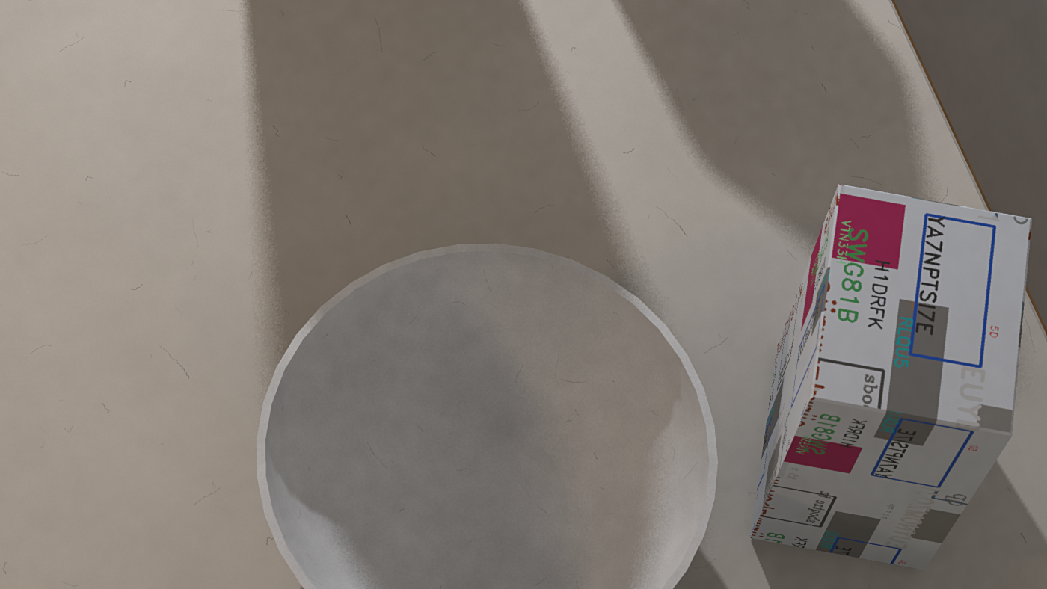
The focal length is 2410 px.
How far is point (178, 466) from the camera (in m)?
0.882
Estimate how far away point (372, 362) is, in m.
0.876
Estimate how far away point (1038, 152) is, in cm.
158.7
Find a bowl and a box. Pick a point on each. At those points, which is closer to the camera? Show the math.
Bowl: pixel (486, 432), depth ≈ 89.0 cm
Box: pixel (893, 377), depth ≈ 76.5 cm
Comparison: 76.5 < 89.0
Closer to the camera: box
